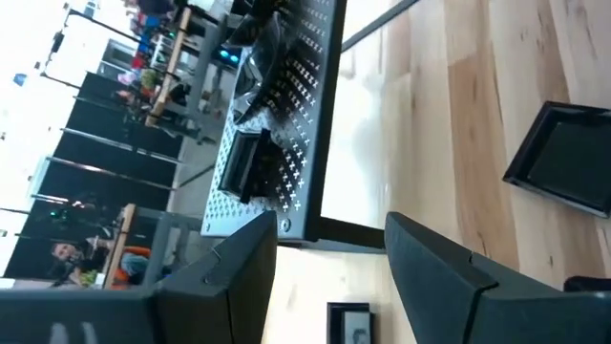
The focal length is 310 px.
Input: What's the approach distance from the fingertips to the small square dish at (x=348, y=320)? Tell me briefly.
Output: 0.152 m forward.
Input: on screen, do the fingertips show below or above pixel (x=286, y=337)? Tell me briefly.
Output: In the photo, the fingertips are above pixel (x=286, y=337).
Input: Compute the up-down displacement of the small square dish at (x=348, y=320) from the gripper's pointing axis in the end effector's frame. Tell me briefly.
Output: Just 0.195 m down.
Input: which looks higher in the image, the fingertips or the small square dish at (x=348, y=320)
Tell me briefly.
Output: In the image, the fingertips appear higher than the small square dish at (x=348, y=320).
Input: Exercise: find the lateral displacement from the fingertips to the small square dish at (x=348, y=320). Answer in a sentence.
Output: I'd say 0.032 m right.
